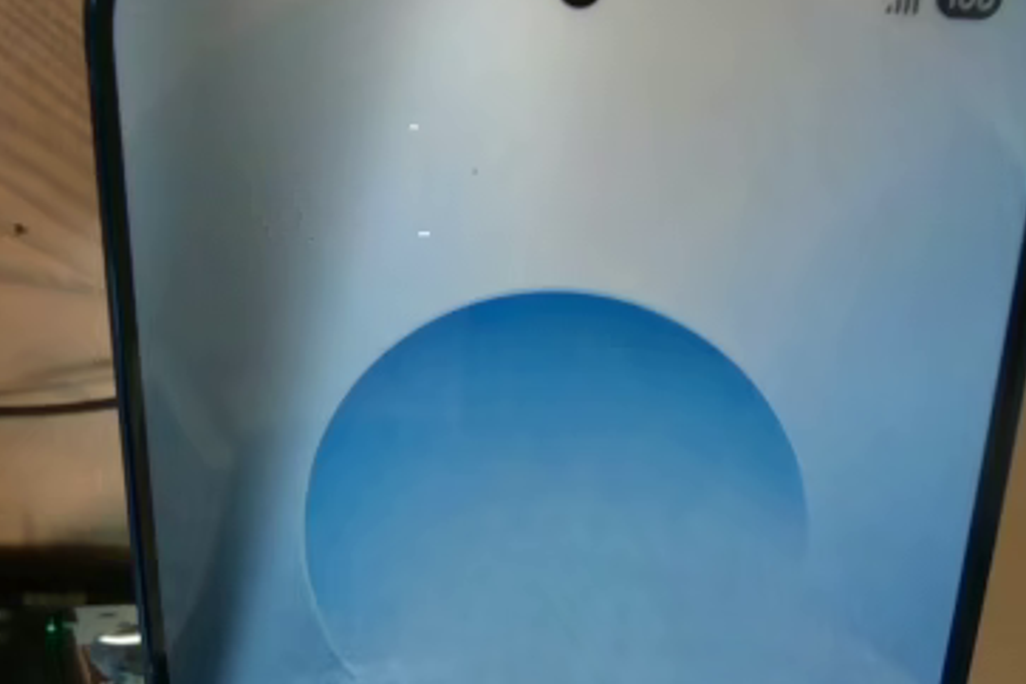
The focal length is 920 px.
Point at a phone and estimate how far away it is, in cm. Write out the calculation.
Pixel: (578, 238)
Edges: (131, 479), (1001, 479)
Apparent size = 1001 - 131 = 870 px
Actual size ≈ 7.6 cm
Distance from the camera = focal length · actual size / apparent size = 920 · 7.6 / 870 = 8.0 cm
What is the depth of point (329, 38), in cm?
7.0
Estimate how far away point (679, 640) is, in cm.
8.4
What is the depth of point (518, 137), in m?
0.072
